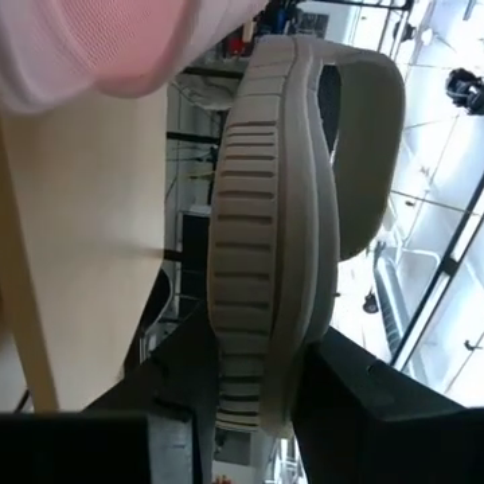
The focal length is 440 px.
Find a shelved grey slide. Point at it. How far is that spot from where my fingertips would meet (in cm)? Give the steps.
Where the fingertips would meet: pixel (248, 322), depth ≈ 11.0 cm
Shelved grey slide: pixel (299, 196), depth ≈ 8.1 cm
Forward = object depth - fingertip depth = 8.1 - 11.0 = -2.9 cm
Right of the fingertips ≈ 0.7 cm
Down from the fingertips ≈ -2.8 cm
Total distance = √(forward² + right² + down²) = √((-2.9)² + 0.7² + (-2.8)²) = 4.1 cm
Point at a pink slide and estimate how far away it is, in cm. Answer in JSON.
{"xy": [14, 54], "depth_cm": 6.7}
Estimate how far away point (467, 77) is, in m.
3.98
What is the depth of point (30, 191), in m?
0.13
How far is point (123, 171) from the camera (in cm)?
22.7
